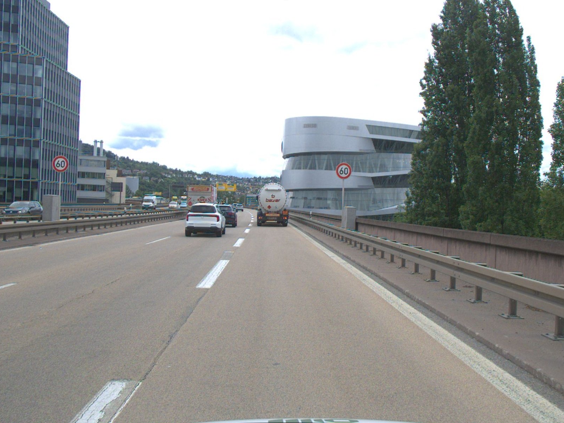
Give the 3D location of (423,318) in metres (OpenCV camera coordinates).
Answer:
(2.07, 1.49, 8.31)

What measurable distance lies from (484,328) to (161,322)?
4223 mm

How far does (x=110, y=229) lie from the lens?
3434 cm

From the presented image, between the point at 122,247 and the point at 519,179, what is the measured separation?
25.4 meters

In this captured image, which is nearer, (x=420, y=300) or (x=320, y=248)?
(x=420, y=300)

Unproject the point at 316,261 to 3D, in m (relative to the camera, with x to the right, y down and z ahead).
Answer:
(1.04, 1.43, 17.01)

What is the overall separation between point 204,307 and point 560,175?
915 inches

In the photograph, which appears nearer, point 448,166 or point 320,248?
point 320,248

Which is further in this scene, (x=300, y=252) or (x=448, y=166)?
(x=448, y=166)

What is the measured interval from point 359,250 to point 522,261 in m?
10.7

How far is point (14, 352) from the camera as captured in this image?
19.5 feet

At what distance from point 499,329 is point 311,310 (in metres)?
2.75

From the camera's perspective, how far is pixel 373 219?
23.8 m

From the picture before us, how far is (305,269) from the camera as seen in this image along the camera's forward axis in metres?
14.8

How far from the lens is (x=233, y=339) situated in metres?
6.70

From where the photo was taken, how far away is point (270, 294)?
34.2 ft

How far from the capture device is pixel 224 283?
11.8 m

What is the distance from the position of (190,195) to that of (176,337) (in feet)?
174

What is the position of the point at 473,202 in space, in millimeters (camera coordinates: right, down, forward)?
(12589, -565, 37361)

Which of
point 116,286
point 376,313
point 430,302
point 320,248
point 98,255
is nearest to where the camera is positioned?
point 376,313

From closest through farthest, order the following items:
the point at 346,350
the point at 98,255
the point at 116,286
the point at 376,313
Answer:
the point at 346,350 < the point at 376,313 < the point at 116,286 < the point at 98,255

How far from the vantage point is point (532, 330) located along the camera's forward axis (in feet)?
23.3

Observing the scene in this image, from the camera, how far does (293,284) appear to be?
11.7 meters
